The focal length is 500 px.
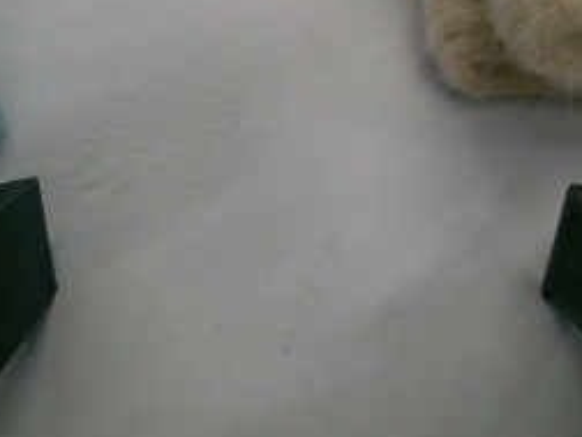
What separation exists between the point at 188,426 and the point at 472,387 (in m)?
0.050

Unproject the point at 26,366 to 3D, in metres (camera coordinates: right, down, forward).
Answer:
(-0.047, 0.026, 0.086)

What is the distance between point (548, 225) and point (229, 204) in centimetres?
6.5

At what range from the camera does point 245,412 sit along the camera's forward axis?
0.085 meters

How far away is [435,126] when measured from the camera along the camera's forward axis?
0.113 metres

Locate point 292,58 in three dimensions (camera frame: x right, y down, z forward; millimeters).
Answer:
(0, -38, 118)

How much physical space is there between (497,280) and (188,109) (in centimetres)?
7.3

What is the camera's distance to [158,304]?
0.300ft

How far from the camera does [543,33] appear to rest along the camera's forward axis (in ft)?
0.295

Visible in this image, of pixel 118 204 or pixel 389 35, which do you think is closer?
pixel 118 204

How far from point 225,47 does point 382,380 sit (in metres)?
0.082

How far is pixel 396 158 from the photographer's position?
10.9cm

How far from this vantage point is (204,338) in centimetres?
9.0

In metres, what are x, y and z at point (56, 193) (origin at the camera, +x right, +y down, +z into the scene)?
(-0.048, -0.005, 0.099)

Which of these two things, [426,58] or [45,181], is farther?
[426,58]

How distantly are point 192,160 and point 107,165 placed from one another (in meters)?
0.018

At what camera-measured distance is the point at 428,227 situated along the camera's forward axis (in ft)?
0.336

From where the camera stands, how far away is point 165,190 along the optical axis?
0.332ft

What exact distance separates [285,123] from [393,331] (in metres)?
0.049

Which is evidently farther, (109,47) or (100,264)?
(109,47)

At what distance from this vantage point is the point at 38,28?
0.382ft
